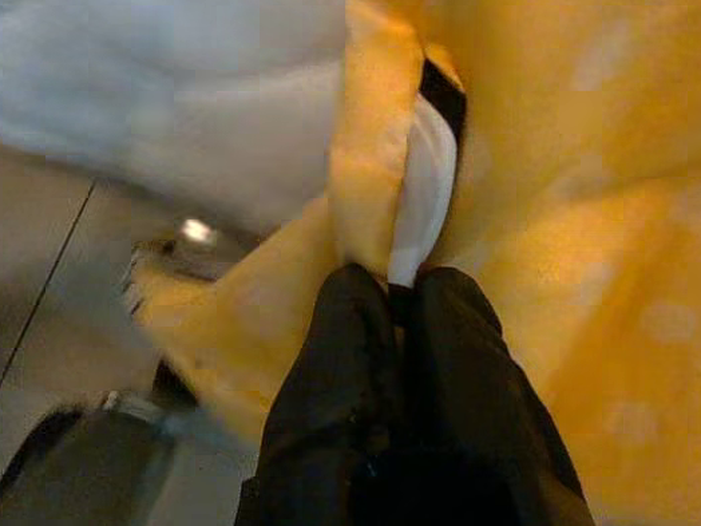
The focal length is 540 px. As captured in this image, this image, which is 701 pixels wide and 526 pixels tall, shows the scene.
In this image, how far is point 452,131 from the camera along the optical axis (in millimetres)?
81

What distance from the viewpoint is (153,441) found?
1.025 ft

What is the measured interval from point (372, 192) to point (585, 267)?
4.9 cm

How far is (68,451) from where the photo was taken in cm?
28.3

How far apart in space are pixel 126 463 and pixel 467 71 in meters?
0.282

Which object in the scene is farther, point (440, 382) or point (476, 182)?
point (476, 182)

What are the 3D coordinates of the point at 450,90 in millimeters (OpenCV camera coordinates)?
(15, -26, 80)

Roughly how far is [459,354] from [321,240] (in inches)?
1.40

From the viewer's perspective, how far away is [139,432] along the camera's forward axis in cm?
31.2

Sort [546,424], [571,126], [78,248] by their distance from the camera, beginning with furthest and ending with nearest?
[78,248]
[571,126]
[546,424]

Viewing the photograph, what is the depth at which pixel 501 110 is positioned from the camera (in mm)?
84

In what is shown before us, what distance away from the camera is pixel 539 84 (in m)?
0.083

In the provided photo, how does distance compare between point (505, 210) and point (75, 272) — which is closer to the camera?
point (505, 210)

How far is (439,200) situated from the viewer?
0.270 ft

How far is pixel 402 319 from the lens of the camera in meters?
0.085

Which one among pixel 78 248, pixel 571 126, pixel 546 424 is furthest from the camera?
pixel 78 248

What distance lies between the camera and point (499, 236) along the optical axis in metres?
0.096

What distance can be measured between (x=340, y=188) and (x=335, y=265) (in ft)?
0.068

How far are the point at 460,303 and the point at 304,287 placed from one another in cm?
3.6

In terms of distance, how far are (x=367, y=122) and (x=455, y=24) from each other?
2.0 centimetres

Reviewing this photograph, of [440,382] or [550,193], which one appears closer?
[440,382]

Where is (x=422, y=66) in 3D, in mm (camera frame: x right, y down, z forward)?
(11, -29, 79)

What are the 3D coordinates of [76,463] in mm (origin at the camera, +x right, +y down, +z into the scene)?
(-138, 101, 277)
